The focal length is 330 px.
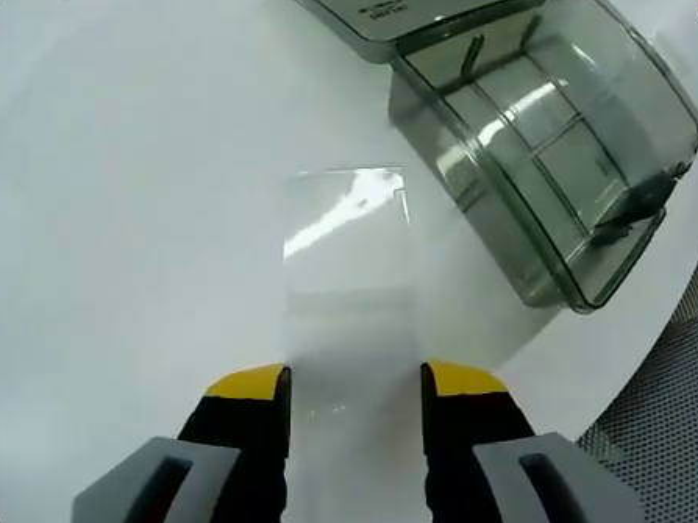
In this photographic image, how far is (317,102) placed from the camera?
0.144 m

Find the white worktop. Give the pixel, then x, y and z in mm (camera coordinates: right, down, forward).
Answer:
(113, 163), at (-132, -50, 143)

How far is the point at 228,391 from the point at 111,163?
0.143m

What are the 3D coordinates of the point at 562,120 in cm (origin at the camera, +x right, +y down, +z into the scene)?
(11.8, -7.3, 14.0)

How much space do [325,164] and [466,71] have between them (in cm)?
8.7

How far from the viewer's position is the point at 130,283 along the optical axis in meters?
0.135

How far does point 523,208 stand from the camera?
3.55 inches

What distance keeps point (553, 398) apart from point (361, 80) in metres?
0.183

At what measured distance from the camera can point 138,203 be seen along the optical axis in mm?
140

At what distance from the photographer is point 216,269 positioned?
0.136 m

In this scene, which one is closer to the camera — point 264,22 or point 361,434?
point 361,434

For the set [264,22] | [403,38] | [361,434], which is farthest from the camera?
[264,22]

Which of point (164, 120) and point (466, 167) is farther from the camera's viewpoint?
point (164, 120)

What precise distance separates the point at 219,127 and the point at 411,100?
3.72 inches

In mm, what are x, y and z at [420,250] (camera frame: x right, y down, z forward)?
(30, -4, 135)

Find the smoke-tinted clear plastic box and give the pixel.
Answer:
[548, 147]

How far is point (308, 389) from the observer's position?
130 millimetres

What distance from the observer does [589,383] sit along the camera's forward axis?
126mm

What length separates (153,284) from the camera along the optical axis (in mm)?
135
